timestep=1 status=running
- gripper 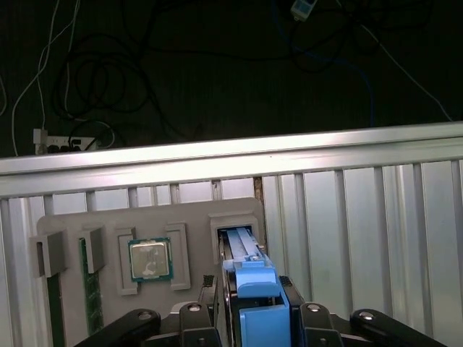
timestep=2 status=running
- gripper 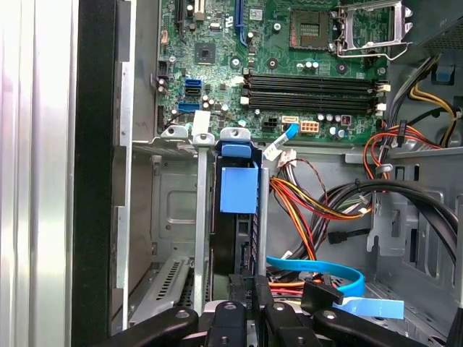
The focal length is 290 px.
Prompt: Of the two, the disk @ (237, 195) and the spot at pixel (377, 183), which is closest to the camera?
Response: The disk @ (237, 195) sits closer.

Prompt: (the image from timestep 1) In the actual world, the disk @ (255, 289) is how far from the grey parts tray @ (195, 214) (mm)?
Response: About 150 millimetres apart.

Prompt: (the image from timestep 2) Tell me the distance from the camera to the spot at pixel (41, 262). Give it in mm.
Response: Somewhere near 319 millimetres.

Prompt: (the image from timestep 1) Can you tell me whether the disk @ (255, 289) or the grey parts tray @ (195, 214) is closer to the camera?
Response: The disk is closer to the camera.

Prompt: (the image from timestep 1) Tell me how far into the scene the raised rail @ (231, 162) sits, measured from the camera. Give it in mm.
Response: Approximately 274 millimetres.

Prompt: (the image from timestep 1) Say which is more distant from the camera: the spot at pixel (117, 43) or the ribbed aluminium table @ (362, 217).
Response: The farther one is the spot at pixel (117, 43).

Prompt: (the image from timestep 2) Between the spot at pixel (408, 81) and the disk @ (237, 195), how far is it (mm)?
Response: The distance is about 258 millimetres.

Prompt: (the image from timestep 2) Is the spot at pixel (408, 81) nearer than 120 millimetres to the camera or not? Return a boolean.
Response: False

